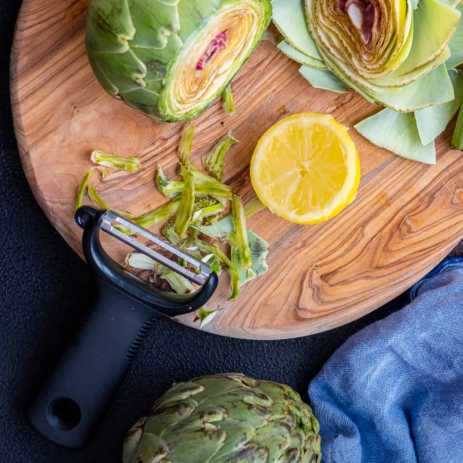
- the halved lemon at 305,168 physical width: 6.0cm
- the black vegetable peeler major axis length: 12.6cm
